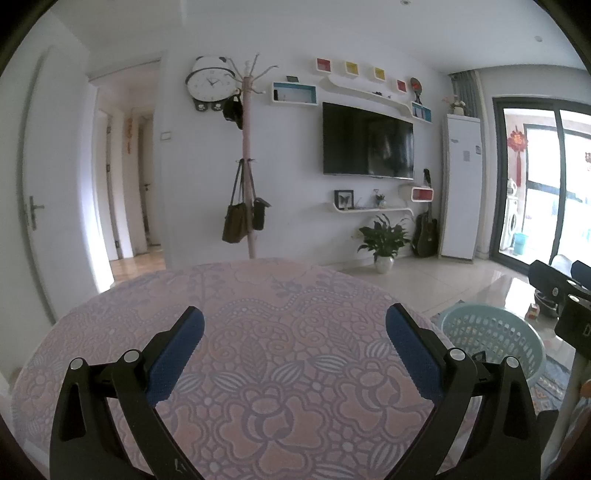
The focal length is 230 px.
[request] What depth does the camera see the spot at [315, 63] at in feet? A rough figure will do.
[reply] 5
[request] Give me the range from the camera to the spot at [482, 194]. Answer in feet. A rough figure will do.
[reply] 6
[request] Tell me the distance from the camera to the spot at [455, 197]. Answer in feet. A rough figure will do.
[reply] 7
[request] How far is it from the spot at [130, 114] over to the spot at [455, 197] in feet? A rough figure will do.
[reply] 14
